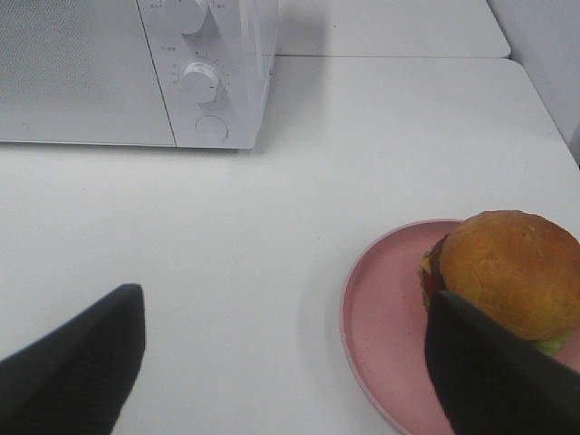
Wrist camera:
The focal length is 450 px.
> Roughly how far is the pink plate near (385, 313) from point (530, 411) in the actual scene?
A) 305 mm
B) 31 mm
C) 66 mm
D) 141 mm
A
> What's the distance to point (340, 36) from the camera position?
A) 724 mm
B) 377 mm
C) 197 mm
A
> From the camera, how far is the pink plate near (385, 313)?
A) 374 mm
B) 591 mm
C) 237 mm
A
> Could you check which is nearer to the camera, point (558, 215) or point (305, 373)?
A) point (558, 215)
B) point (305, 373)
B
> Guess how far point (333, 293) is from the lens.
A) 283 mm
B) 398 mm
B
> Would you say point (282, 172) sits under 760 mm away from the camera?
A) No
B) Yes
B
